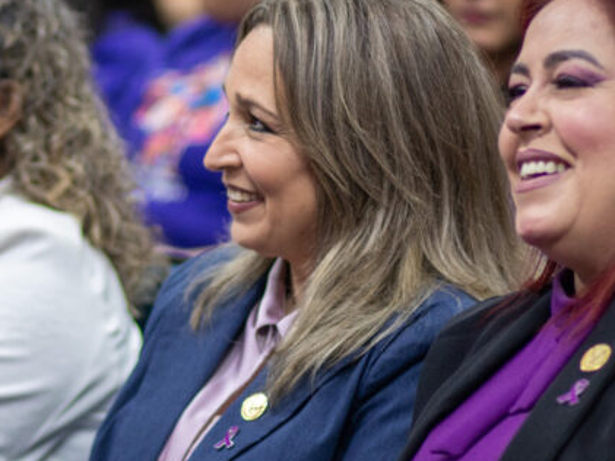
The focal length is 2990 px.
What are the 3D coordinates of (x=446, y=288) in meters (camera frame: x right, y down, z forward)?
(0.19, 0.08, 4.11)

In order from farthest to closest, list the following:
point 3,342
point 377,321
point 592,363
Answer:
1. point 3,342
2. point 377,321
3. point 592,363

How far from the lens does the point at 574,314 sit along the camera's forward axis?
11.0 feet

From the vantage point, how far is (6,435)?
16.6ft

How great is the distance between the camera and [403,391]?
3924 mm

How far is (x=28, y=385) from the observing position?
16.6 ft

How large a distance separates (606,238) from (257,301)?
129 cm

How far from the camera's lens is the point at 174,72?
28.0ft

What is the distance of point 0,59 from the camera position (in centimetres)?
572

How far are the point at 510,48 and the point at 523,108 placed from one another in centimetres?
381

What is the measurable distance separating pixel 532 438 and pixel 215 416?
1.29 m

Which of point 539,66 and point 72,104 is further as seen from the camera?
point 72,104

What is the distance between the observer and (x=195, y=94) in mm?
8188

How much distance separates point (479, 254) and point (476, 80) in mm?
248

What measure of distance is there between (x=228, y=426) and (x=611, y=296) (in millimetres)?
1017

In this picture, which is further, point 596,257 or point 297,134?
point 297,134

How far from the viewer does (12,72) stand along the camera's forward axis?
18.8 feet

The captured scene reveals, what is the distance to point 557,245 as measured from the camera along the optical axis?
3.38 meters

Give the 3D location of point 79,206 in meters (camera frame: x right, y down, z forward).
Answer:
(-0.42, -0.04, 5.51)

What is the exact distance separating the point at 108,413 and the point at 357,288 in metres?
0.76

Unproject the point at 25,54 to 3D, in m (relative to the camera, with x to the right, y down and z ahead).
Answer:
(-0.54, -0.34, 5.75)

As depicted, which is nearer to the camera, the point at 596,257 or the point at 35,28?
the point at 596,257

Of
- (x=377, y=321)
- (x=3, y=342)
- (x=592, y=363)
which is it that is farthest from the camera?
(x=3, y=342)
